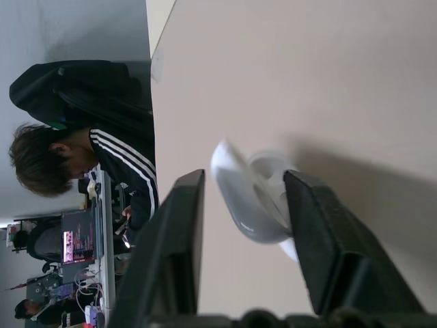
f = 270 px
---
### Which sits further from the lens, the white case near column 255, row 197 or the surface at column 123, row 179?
surface at column 123, row 179

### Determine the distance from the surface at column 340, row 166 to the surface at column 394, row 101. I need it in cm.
2.9

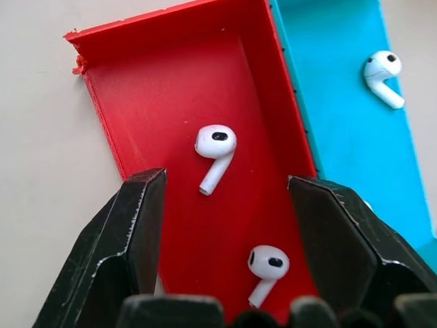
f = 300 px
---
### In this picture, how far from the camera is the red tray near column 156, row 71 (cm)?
13.2

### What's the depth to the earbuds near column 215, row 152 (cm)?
13.1

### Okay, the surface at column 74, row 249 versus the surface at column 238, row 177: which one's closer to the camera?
surface at column 74, row 249

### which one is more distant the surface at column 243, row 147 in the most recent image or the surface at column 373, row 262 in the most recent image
surface at column 243, row 147 in the most recent image

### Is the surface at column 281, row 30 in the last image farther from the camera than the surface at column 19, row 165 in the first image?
No.

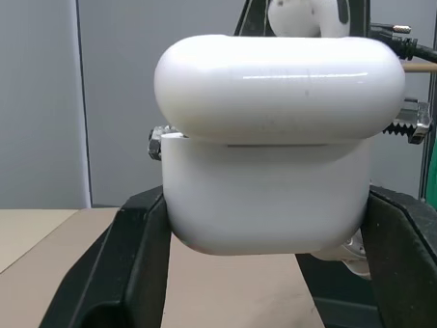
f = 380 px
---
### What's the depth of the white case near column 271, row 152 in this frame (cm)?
8.0

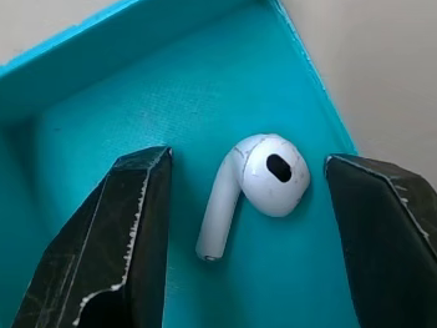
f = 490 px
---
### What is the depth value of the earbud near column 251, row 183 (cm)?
10.1

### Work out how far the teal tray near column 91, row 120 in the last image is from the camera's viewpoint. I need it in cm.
11.3

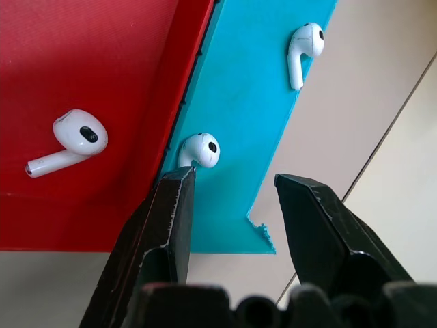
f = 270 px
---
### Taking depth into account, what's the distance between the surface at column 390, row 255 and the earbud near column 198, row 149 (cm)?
7.3

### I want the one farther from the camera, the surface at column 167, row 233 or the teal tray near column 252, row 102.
teal tray near column 252, row 102

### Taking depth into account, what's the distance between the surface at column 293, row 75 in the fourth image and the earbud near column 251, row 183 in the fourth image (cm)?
2.7

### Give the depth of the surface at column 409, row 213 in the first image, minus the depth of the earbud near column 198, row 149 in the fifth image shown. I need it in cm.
-2.4

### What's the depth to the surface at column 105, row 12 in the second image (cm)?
12.9

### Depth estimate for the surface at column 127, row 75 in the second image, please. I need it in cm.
12.9

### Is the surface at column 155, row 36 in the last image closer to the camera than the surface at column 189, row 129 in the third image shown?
No.

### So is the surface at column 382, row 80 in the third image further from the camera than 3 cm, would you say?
Yes.

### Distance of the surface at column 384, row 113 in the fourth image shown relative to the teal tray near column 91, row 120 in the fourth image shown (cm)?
6.6

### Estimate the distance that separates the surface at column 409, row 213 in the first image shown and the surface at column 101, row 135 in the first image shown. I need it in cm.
92.8

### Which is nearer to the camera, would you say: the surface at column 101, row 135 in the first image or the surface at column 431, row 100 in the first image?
surface at column 431, row 100 in the first image

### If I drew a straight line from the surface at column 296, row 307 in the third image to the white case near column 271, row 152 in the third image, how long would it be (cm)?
35.1

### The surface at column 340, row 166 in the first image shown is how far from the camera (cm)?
10.6

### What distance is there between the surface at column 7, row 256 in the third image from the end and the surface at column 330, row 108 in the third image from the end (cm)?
58.4

